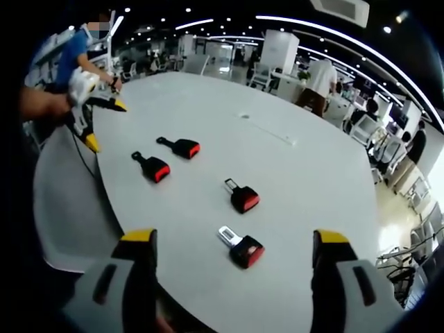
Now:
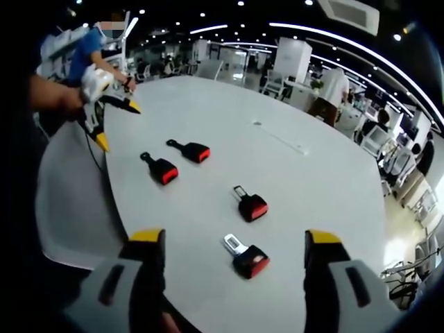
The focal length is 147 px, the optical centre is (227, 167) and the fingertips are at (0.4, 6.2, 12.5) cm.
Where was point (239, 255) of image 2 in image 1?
[234, 246]
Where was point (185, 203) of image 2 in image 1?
[178, 199]
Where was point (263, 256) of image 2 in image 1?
[258, 245]
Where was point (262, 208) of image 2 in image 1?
[254, 199]
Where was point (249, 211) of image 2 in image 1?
[241, 203]
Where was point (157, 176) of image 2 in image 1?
[150, 174]
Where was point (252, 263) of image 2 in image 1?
[247, 254]
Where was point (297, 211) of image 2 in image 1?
[288, 200]
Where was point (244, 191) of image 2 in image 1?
[235, 184]
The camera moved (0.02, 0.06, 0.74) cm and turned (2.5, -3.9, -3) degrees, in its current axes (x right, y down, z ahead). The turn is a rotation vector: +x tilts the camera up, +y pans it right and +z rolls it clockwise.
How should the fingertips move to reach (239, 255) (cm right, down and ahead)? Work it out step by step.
Match in image 1: (234, 246)
Lens distortion: too large to triangulate
Depth ~ 20.7 cm
Right of the camera ~ 1.9 cm
Down from the camera ~ 14.3 cm
Offset = (right, down, depth) - fingertips = (1.9, 14.3, 20.7) - (0.4, 6.2, 12.5) = (1.5, 8.1, 8.2) cm
Between the fingers? no
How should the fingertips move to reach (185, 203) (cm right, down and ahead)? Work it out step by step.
Match in image 1: (178, 199)
Lens distortion: small
Without the rotation = (178, 199) rotated by (-2.5, 3.9, 3) degrees = (187, 203)
Parallax in x = 187 - 185 = 2 px, too small to triangulate
Depth ~ 29.6 cm
Right of the camera ~ -8.9 cm
Down from the camera ~ 7.6 cm
Offset = (right, down, depth) - fingertips = (-8.9, 7.6, 29.6) - (0.4, 6.2, 12.5) = (-9.3, 1.4, 17.1) cm
Between the fingers? no
